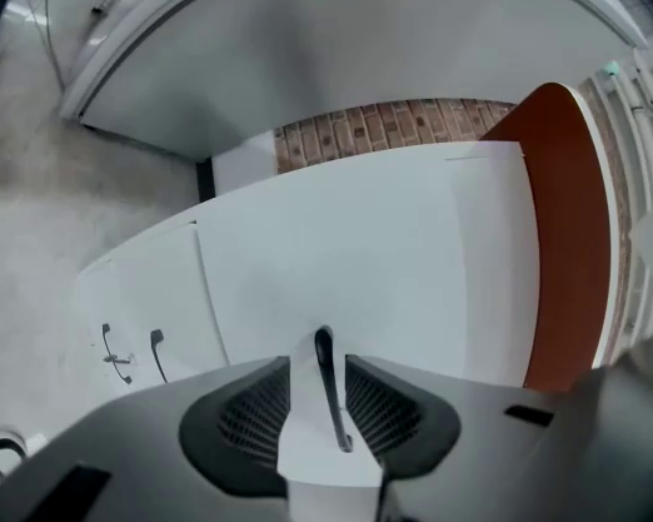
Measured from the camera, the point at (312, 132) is 0.60 metres away.
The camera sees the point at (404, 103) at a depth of 0.53 metres.
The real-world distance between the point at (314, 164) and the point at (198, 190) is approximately 0.47 metres.
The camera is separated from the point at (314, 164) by 0.61 metres.
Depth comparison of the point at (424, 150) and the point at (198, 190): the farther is the point at (198, 190).
